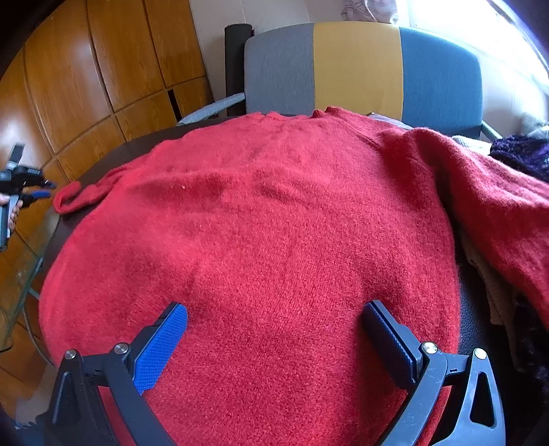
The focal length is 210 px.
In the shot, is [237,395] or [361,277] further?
[361,277]

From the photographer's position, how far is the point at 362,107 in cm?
67.7

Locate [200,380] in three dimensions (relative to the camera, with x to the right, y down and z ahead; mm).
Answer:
(-42, 80, 97)

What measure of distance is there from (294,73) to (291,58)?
0.079m

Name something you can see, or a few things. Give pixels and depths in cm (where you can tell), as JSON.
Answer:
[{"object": "dark table", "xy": [137, 144], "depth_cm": 56.0}, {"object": "chair", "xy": [360, 72], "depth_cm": 58.7}, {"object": "red knit sweater", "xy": [275, 219]}]

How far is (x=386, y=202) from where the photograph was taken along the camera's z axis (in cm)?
16.7

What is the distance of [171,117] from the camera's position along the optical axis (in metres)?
1.058

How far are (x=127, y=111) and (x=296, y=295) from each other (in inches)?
50.81

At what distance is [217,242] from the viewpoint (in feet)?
0.525

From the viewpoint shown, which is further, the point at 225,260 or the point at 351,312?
the point at 225,260

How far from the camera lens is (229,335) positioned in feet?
0.382

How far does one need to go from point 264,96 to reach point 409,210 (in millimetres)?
976

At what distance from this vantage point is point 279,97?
820 millimetres

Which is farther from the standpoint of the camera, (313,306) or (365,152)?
(365,152)

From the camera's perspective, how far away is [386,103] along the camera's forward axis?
0.618 metres

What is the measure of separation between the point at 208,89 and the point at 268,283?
163.2 centimetres

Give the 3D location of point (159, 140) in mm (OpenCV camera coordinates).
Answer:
(-317, -277, 485)

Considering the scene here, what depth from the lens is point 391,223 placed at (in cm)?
15.0
